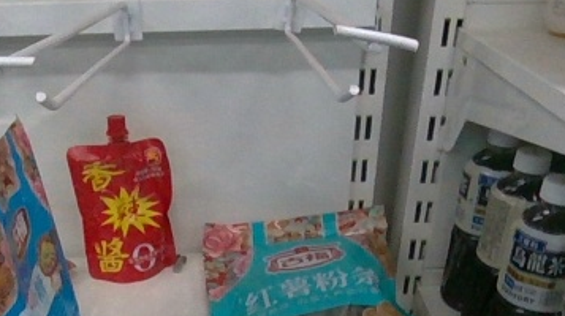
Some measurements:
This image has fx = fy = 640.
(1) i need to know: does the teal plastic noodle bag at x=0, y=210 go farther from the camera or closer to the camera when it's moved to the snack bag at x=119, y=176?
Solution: farther
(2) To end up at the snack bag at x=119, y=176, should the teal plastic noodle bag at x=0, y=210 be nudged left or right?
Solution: right
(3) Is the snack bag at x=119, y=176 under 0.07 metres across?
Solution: nope
